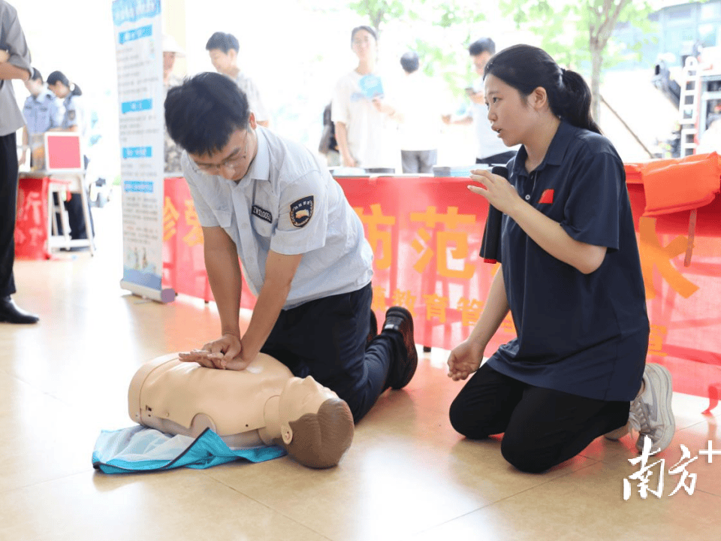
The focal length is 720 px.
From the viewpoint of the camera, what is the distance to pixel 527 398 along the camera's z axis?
1598 mm

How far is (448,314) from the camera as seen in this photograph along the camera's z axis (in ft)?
8.21

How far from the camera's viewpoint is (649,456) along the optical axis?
64.7 inches

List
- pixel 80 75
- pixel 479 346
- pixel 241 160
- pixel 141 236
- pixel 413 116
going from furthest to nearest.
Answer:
pixel 80 75 > pixel 413 116 > pixel 141 236 > pixel 479 346 > pixel 241 160

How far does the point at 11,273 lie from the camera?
9.69 ft

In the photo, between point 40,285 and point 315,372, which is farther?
point 40,285

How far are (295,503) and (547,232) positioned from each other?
0.74 m

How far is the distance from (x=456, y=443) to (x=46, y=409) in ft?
3.60

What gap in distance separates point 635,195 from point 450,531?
3.80 ft

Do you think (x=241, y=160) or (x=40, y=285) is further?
(x=40, y=285)

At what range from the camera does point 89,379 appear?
7.28 feet

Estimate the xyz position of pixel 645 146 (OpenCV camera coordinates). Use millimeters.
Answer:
(3228, -1408, 8178)

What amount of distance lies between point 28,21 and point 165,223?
7873mm

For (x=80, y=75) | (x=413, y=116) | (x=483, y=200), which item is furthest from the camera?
(x=80, y=75)

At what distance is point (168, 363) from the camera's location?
172cm

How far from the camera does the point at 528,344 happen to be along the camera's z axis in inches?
64.9

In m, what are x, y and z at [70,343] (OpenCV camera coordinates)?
(-1.08, 0.27, 2.68)

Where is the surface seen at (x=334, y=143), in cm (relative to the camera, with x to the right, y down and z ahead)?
(-15, -72, 408)

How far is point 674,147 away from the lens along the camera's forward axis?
7486mm

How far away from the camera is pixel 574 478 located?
154 centimetres

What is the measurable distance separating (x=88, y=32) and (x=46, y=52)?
66 centimetres

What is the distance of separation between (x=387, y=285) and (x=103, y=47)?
939 cm

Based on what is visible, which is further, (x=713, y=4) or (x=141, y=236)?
(x=713, y=4)
